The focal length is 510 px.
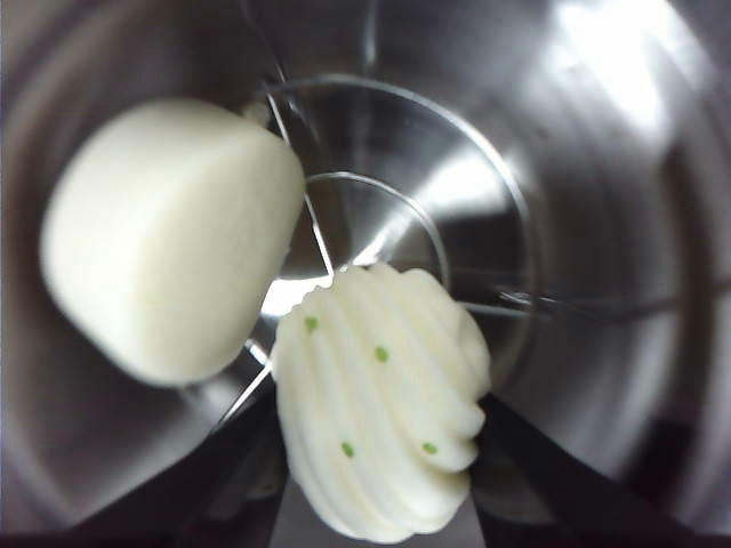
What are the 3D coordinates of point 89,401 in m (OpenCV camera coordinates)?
(-0.067, 0.030, 0.122)

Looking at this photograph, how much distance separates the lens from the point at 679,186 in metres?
0.098

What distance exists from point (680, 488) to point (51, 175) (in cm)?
14.0

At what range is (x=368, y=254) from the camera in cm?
15.4

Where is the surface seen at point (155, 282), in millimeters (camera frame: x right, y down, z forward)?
(-42, 2, 98)

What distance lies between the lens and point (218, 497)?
7.7 cm

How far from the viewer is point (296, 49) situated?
0.396 feet

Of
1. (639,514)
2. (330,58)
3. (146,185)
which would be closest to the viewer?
(639,514)

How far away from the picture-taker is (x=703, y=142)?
93 millimetres

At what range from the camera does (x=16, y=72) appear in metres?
0.092

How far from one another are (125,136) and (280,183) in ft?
0.102

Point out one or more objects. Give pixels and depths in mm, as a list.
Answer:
- pleated bun (377, 417): 93 mm
- plain bun (166, 234): 95 mm

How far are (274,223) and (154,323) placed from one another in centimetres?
3.1

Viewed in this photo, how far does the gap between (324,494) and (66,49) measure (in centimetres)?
9.6

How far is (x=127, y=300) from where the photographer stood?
0.099 m

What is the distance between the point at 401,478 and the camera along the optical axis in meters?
0.089

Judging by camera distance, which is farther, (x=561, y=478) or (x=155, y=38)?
(x=155, y=38)

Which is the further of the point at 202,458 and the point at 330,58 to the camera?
the point at 330,58
